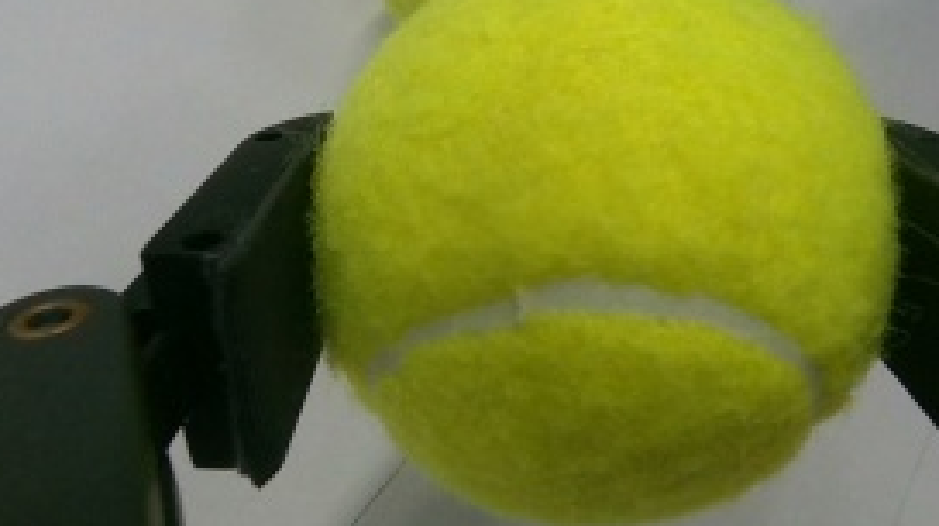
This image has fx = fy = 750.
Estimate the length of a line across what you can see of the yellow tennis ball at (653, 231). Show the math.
Actual size ≈ 6.3 cm
Edge pixels: (319, 255), (892, 214)
Size in the image = √((892 - 319)² + (255 - 214)²) = 574 px
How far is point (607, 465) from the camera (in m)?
0.07
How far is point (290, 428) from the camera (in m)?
0.09
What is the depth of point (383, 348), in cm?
7.9
